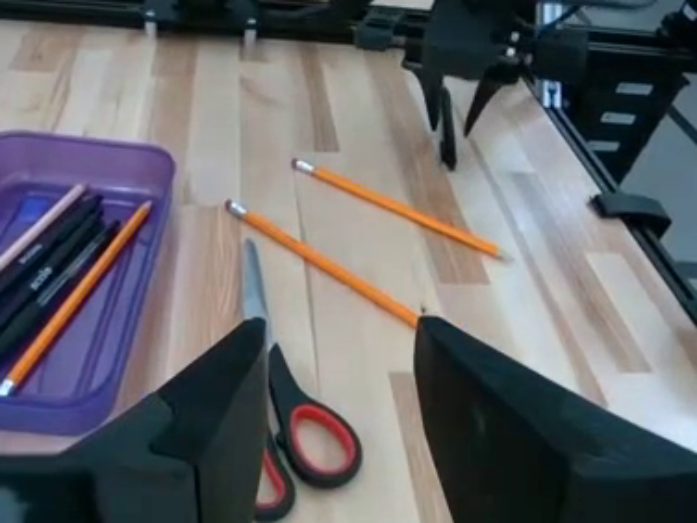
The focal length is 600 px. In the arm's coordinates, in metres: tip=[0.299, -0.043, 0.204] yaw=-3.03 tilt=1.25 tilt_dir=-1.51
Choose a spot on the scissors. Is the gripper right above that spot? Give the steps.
Scissors: pixel (299, 431)
Spot straight below the gripper: below the picture
Offset right in the picture ≈ 0.018 m
Offset up in the picture ≈ 0.115 m
Picture right, in the arm's axes = (cos(yaw), sin(yaw)) = (cos(-3.03), sin(-3.03)) = (-0.994, -0.111)
Picture up, in the arm's axes = (-sin(yaw), cos(yaw)) = (0.111, -0.994)
Move = offset right × picture right + offset up × picture up = 0.018 × (-0.994, -0.111) + 0.115 × (0.111, -0.994) = (-0.005, -0.116) m
New position = tip + move = (0.299, -0.043) + (-0.005, -0.116) = (0.294, -0.159) m
Distance to move = √((-0.005)² + (-0.116)²) = 0.116 m
Lined up (within 0.02 m)? 0.116 ≥ 0.02, so no
